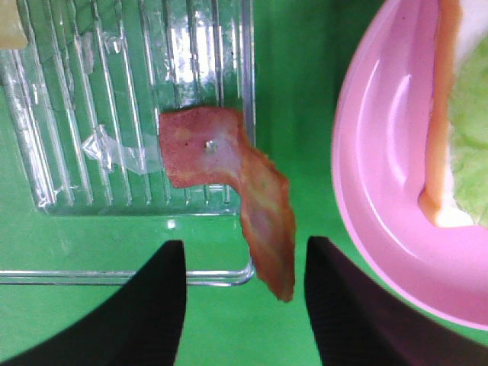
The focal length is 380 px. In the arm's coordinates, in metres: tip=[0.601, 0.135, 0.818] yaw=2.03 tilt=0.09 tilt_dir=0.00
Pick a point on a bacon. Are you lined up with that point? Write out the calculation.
Bacon: at (207, 149)
Going straight down, the gripper lands at: (243, 242)
Error right in the image ≈ -0.020 m
Error up in the image ≈ 0.005 m
Image right, in the arm's axes = (cos(yaw), sin(yaw)) = (cos(2.03), sin(2.03)) = (-0.443, 0.896)
Image up, in the arm's axes = (-sin(yaw), cos(yaw)) = (-0.896, -0.443)
Move = error right × image right + error up × image up = -0.020 × (-0.443, 0.896) + 0.005 × (-0.896, -0.443) = (0.004, -0.020) m
New position = tip + move = (0.601, 0.135) + (0.004, -0.020) = (0.605, 0.115) m
Distance to move = √(0.004² + (-0.020)²) = 0.02040 m
Lined up (within 0.02 m)? 0.02040 ≥ 0.02, so no
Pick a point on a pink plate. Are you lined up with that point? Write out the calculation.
Pink plate: at (436, 266)
Going straight down, the gripper lands at: (243, 242)
Error right in the image ≈ 0.106 m
Error up in the image ≈ -0.055 m
Image right, in the arm's axes = (cos(yaw), sin(yaw)) = (cos(2.03), sin(2.03)) = (-0.443, 0.896)
Image up, in the arm's axes = (-sin(yaw), cos(yaw)) = (-0.896, -0.443)
Move = error right × image right + error up × image up = 0.106 × (-0.443, 0.896) + (-0.055) × (-0.896, -0.443) = (0.002, 0.119) m
New position = tip + move = (0.601, 0.135) + (0.002, 0.119) = (0.603, 0.254) m
Distance to move = √(0.002² + 0.119²) = 0.119 m
Lined up (within 0.02 m)? 0.119 ≥ 0.02, so no
